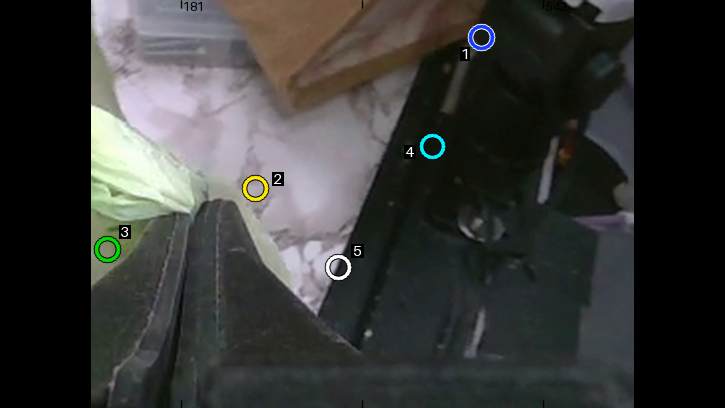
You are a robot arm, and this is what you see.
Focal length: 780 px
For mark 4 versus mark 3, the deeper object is mark 4.
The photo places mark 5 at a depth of 482 mm.
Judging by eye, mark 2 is 499 mm from the camera.
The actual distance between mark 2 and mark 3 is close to 379 mm.
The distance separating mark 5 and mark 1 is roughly 175 mm.
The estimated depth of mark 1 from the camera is 511 mm.
